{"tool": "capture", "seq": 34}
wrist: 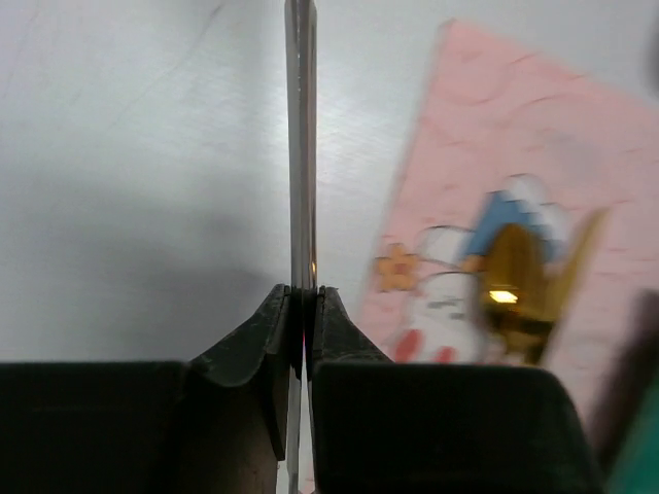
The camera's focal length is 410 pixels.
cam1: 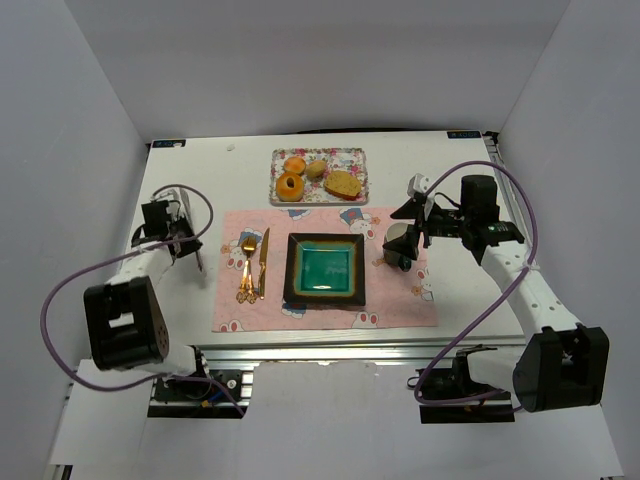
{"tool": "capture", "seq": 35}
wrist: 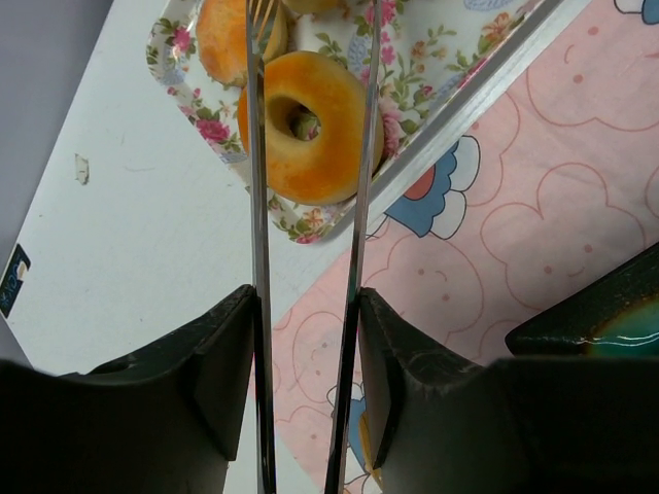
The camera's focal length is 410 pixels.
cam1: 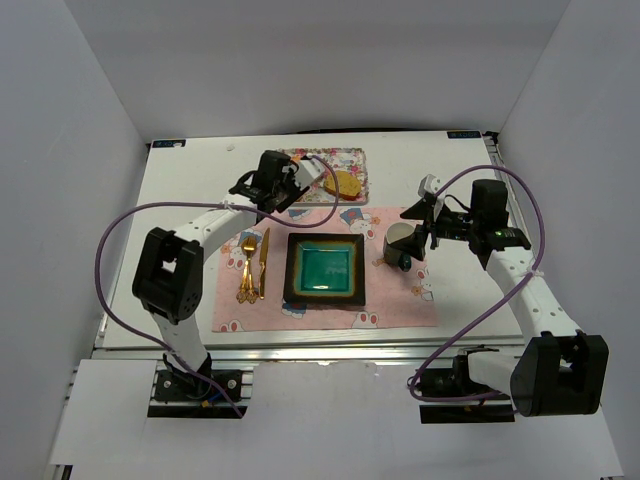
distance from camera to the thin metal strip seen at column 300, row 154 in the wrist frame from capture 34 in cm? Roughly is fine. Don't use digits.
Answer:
eighteen centimetres
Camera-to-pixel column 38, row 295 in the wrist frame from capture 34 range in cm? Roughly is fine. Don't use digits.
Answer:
seventeen centimetres
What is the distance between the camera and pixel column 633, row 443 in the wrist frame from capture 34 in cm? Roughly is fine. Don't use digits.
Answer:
twenty-six centimetres
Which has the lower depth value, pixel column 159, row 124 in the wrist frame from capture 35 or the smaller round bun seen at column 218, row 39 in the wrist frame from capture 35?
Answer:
the smaller round bun seen at column 218, row 39 in the wrist frame from capture 35
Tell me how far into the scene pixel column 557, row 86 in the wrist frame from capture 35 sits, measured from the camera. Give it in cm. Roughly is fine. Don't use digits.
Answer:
twenty centimetres
